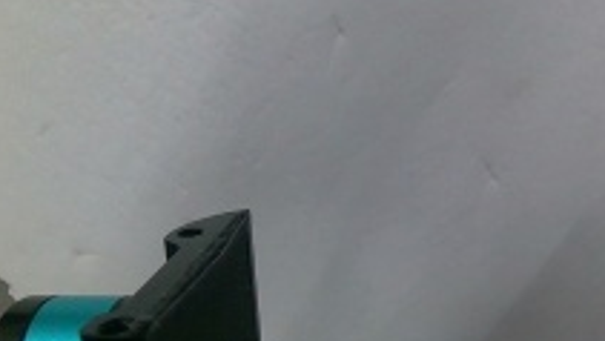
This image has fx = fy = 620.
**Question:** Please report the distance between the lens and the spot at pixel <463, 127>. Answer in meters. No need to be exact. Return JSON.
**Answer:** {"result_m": 0.13}

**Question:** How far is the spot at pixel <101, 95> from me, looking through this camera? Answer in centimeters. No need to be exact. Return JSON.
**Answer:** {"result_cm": 16}

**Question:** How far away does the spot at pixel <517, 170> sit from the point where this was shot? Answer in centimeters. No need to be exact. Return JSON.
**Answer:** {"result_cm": 13}

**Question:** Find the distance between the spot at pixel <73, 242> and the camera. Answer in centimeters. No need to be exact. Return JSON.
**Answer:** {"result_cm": 17}

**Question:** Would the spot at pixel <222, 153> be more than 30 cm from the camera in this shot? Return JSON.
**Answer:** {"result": false}

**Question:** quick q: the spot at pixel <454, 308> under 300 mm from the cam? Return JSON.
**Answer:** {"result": true}

